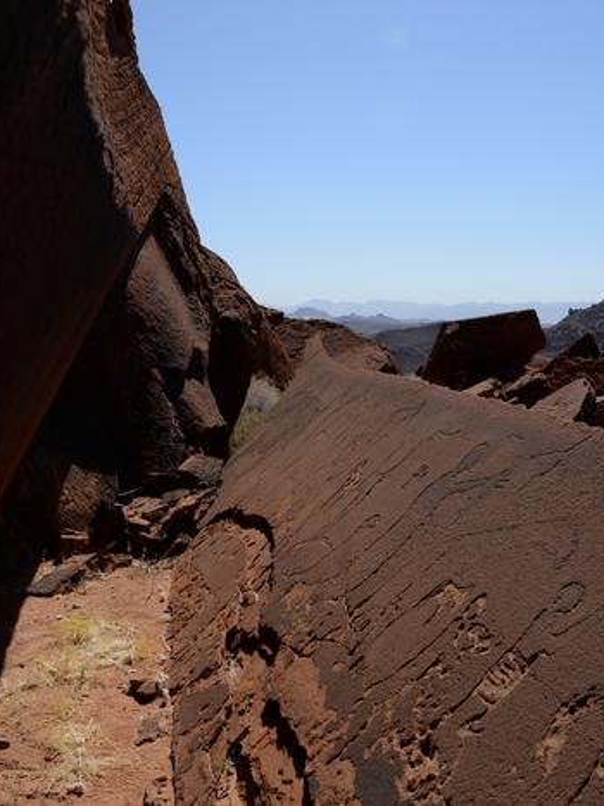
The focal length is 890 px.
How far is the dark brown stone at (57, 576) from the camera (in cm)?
562.7
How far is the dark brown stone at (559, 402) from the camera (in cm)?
371.7
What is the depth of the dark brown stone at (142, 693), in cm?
391.7
